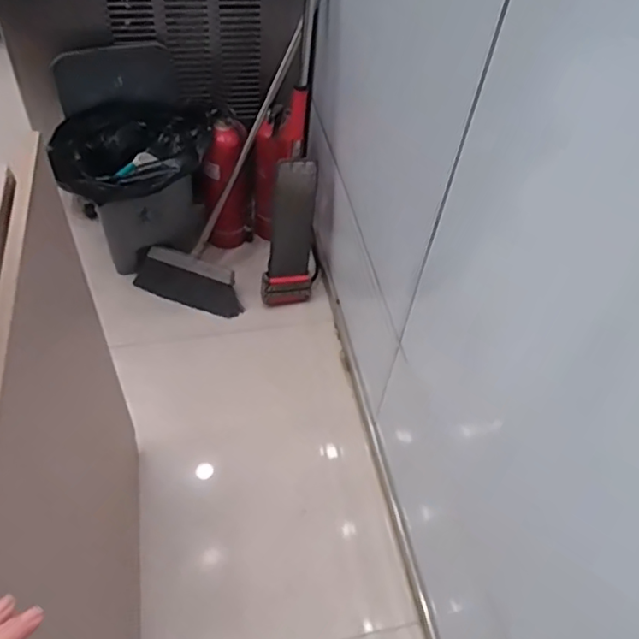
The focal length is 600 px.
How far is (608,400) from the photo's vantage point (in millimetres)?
1025

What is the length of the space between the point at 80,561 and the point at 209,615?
12.39 inches

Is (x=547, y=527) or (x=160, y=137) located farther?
(x=160, y=137)

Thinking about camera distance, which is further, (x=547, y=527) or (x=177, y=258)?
(x=177, y=258)

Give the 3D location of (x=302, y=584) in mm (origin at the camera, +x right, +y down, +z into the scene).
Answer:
(-37, 560, 1313)

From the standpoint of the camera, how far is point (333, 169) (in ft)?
5.22

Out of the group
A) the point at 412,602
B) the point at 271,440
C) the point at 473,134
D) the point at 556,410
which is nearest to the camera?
the point at 473,134

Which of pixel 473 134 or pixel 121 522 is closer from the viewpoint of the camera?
pixel 473 134

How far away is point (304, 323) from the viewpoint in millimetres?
1651

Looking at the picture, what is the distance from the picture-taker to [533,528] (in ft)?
3.69

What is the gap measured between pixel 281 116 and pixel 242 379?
68.4 centimetres

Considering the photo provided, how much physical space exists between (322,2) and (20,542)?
1.28 metres

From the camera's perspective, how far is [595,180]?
883 mm

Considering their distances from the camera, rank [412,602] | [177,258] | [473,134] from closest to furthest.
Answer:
[473,134] < [412,602] < [177,258]

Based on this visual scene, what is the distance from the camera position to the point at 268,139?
1.51 meters

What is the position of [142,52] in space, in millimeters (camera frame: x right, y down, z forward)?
(-446, -672, 1486)

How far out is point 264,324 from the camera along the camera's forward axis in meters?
1.66

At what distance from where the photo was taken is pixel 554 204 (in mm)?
930

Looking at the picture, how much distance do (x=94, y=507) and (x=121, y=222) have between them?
2.338 feet

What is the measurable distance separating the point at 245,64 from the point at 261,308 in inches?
25.36

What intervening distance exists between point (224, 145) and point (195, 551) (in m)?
0.98

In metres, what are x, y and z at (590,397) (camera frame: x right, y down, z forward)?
(0.463, 0.132, 1.043)

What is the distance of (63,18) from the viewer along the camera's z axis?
139.5 centimetres
